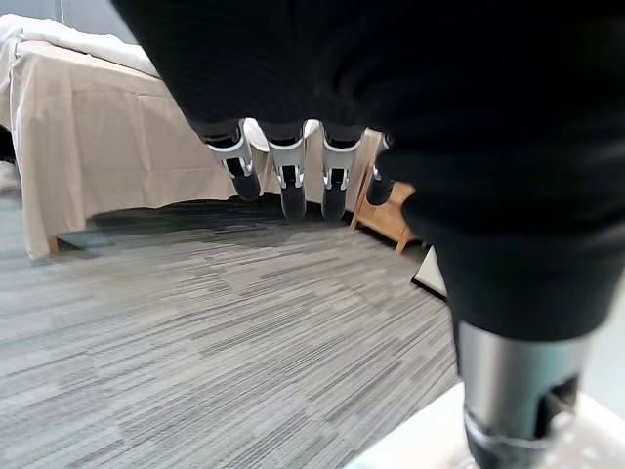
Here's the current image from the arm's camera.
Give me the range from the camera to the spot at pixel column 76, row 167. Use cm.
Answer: Approx. 86.4 cm.
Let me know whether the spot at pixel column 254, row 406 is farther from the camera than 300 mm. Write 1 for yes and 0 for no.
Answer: 1
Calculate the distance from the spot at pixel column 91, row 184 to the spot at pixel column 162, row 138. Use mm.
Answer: Approx. 255 mm.
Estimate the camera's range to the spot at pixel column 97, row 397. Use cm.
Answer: Approx. 59.5 cm.
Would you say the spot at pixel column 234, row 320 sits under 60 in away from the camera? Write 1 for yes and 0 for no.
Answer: 1
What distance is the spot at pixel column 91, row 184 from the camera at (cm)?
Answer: Approx. 92.8 cm.
